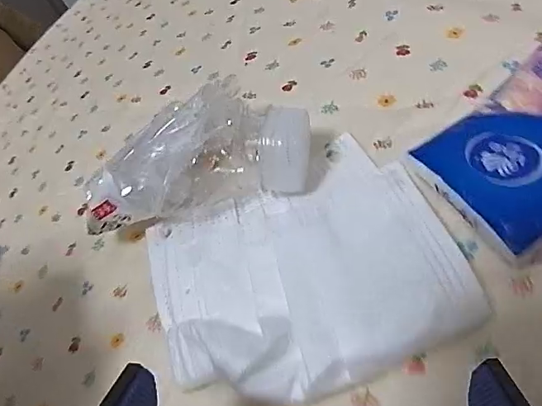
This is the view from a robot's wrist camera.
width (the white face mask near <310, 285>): 10 centimetres.
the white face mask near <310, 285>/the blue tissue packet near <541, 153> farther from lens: The white face mask.
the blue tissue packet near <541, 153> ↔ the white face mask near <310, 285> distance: 8 centimetres.
